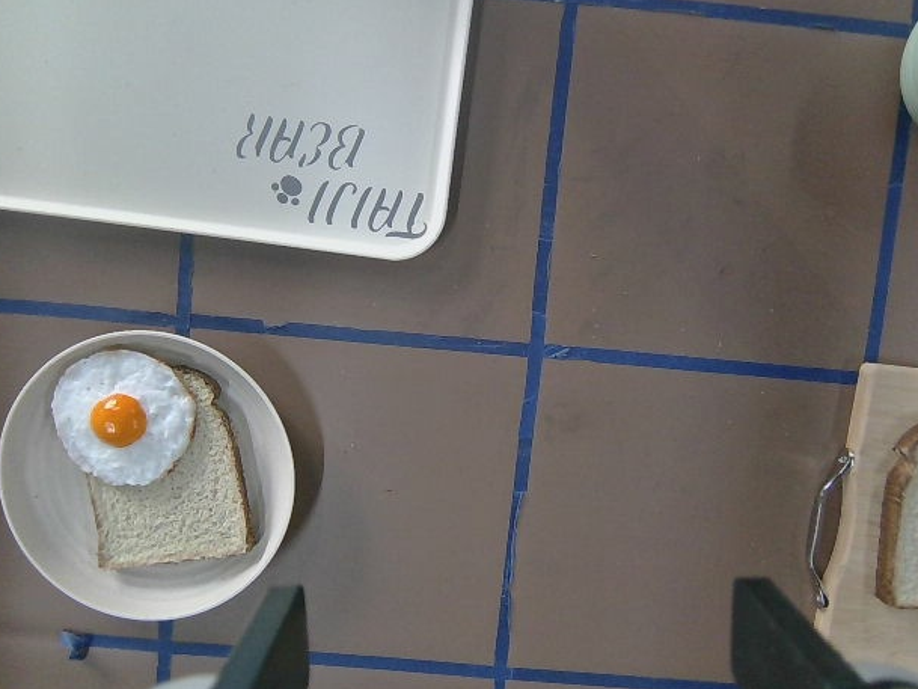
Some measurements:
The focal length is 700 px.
Input: How much do the fingers need to go left or right to get in line with the plate located at 42,487 (centimetres)?
Output: left: 30.1
Input: what's the forward distance to the plate located at 42,487 from the fingertips along the gripper's pointing direction
Measure in centimetres. Number only.
Output: 31.2
Input: How far apart are the fingertips and the bread located at 909,542 (centimetres)? Number only.
Output: 44.2
